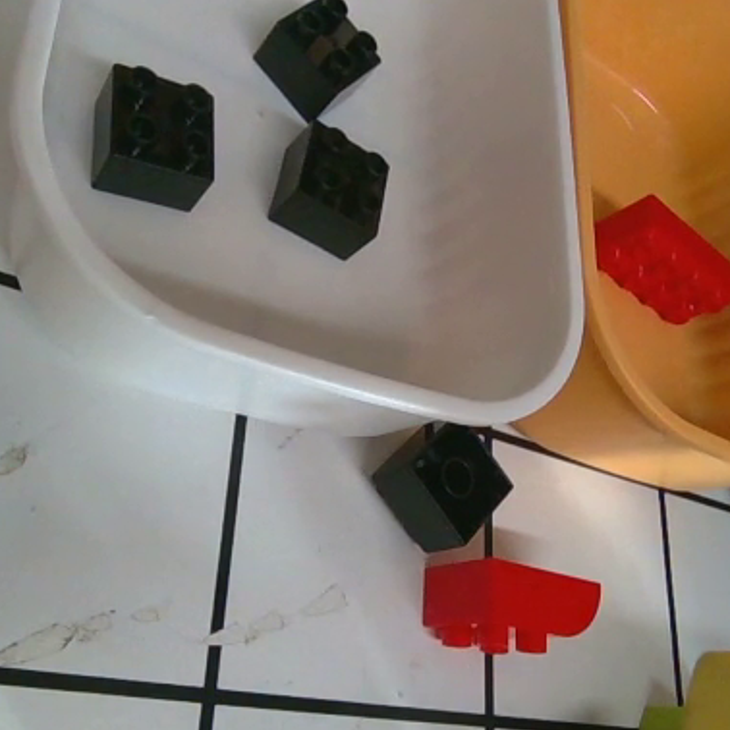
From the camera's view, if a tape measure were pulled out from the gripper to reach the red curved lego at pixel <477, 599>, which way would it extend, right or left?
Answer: right
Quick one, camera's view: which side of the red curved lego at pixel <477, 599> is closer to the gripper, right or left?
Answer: left
